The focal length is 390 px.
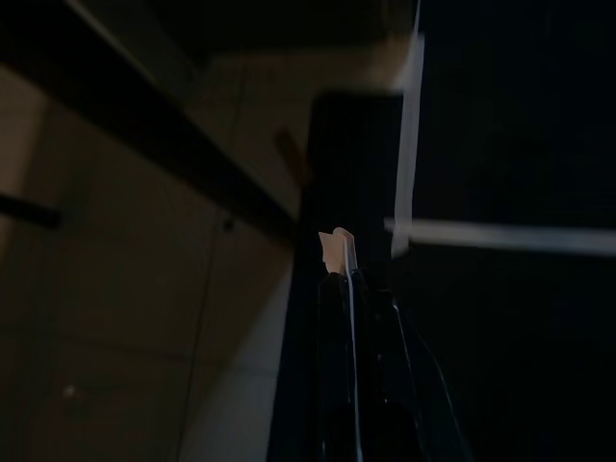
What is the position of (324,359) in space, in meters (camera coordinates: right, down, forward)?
(0.003, 0.024, 0.074)

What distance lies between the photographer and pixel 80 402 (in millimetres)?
826

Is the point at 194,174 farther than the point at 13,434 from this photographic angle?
No

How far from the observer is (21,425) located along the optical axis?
84.1 cm

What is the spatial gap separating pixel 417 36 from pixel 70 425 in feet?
3.649

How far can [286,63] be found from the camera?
2.947 feet

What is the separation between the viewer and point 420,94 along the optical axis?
2.615ft

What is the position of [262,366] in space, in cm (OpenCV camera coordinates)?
(-9.5, 26.2, 75.0)

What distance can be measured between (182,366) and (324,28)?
0.765 m

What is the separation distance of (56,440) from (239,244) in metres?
0.567

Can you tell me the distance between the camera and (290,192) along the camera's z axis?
2.672 feet

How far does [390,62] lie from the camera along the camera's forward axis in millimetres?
833

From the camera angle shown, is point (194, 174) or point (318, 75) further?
point (318, 75)

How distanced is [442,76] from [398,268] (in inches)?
16.05

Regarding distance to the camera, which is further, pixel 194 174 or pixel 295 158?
pixel 295 158

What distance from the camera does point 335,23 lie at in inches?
31.83

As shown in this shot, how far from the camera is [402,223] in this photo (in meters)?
0.735

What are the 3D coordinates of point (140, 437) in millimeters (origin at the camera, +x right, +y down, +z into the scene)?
(-346, 418, 781)

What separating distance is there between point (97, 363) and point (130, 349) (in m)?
0.084

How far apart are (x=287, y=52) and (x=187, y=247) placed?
0.504m

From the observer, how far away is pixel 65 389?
0.840m
